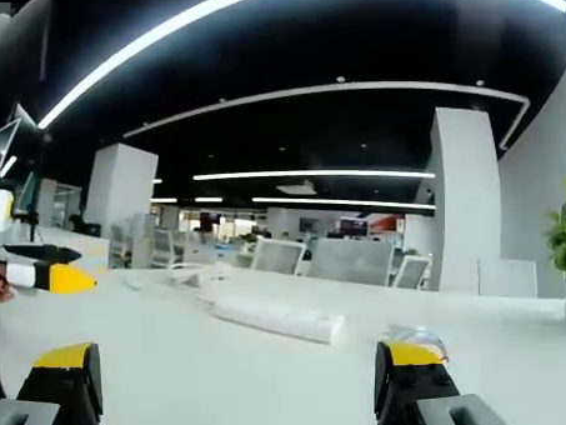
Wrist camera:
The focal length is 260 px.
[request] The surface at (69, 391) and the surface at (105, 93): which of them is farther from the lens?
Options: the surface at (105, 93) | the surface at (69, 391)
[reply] the surface at (105, 93)
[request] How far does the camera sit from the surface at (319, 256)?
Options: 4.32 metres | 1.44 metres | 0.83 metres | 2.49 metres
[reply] 1.44 metres
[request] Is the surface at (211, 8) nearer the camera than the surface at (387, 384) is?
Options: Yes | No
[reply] No
